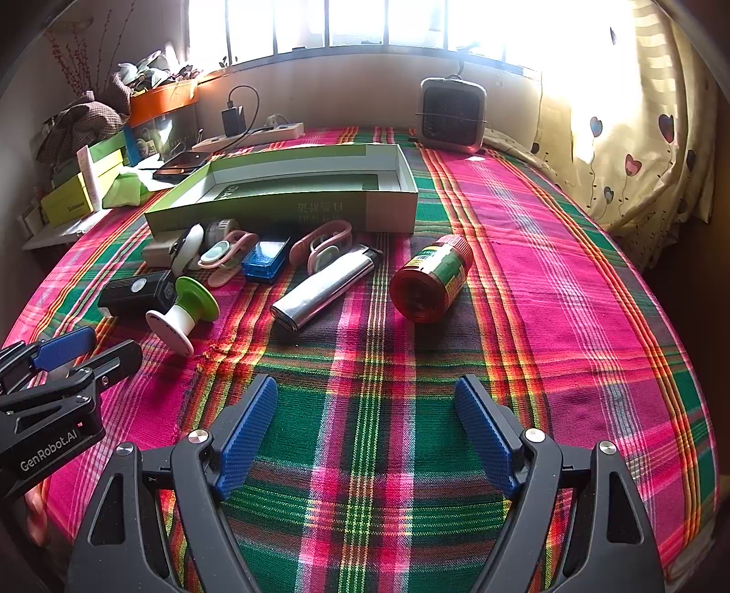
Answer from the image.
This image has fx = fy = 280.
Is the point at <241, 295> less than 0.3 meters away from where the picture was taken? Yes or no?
Yes
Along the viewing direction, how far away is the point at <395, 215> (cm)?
Roughly 20 centimeters from the viewpoint.
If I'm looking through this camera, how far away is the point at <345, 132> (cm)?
That's 52 centimeters.
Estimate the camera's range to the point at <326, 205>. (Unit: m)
About 0.20 meters from the camera.
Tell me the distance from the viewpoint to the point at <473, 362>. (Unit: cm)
It's 13 centimeters away.
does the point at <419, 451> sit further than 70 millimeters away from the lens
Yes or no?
Yes
